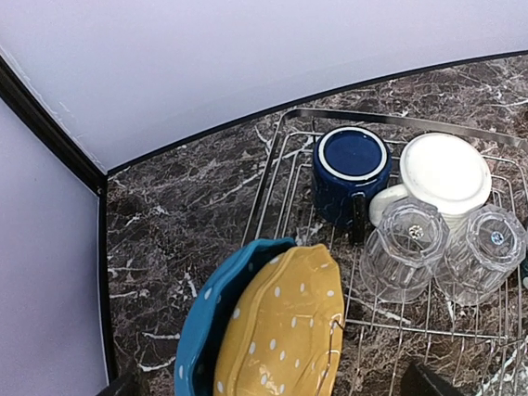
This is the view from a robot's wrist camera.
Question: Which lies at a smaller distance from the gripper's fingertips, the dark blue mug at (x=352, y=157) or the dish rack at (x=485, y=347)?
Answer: The dark blue mug.

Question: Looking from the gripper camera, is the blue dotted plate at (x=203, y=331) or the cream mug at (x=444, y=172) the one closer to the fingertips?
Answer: The blue dotted plate.

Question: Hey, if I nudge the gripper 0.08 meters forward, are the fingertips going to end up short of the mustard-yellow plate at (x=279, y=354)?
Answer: Yep.

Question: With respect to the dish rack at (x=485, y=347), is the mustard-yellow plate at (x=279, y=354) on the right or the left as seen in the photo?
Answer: Left.

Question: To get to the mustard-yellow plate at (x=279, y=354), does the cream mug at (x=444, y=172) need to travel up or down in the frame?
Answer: Down.

